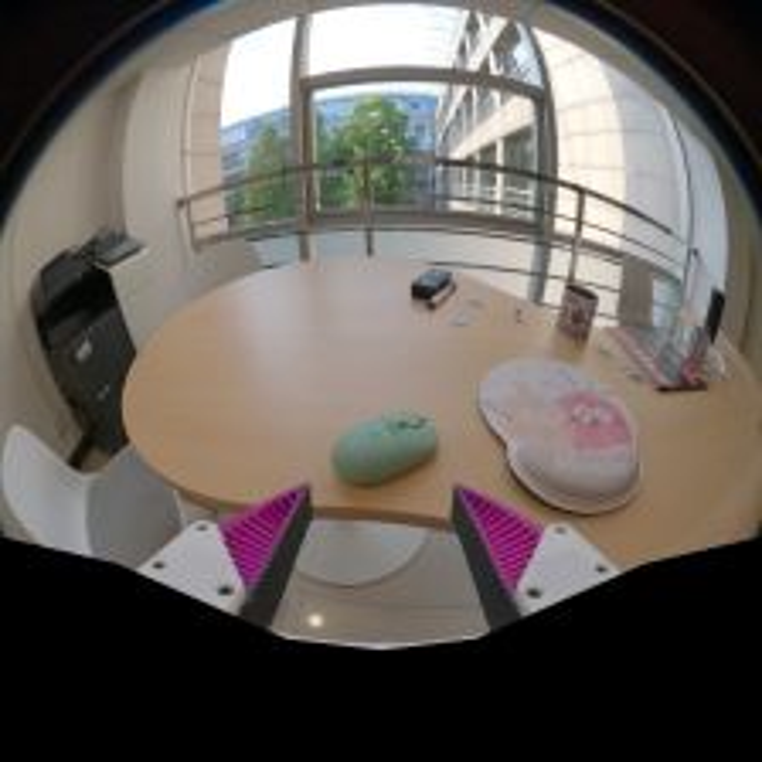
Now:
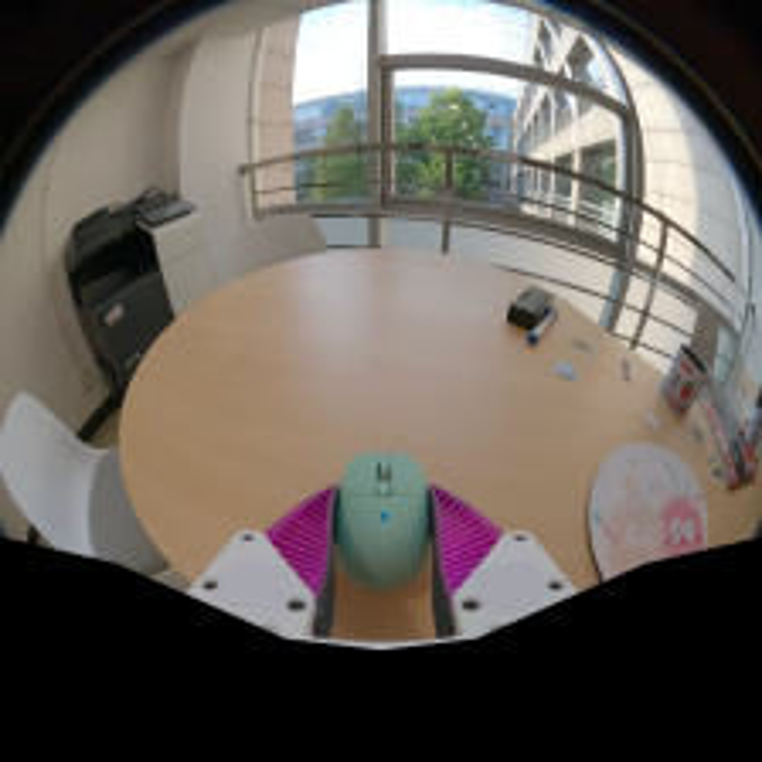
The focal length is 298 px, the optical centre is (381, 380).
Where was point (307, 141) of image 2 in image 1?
[234, 165]
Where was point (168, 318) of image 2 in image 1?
[130, 349]
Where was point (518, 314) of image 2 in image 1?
[419, 290]
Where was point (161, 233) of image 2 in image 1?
[117, 270]
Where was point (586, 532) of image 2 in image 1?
[480, 414]
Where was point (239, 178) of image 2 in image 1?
[177, 212]
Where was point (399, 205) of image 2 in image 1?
[325, 220]
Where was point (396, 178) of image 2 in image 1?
[321, 194]
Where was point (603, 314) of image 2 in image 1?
[529, 288]
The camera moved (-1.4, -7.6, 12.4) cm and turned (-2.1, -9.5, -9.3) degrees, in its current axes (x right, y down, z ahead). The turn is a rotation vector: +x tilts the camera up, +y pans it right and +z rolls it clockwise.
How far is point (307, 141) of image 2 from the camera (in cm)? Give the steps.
Match in image 1: (234, 165)
Lens distortion: too large to triangulate
Depth by eye ≈ 140.3 cm
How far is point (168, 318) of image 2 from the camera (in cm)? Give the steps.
Match in image 1: (130, 349)
Lens distortion: too large to triangulate
Depth by eye ≈ 100.8 cm
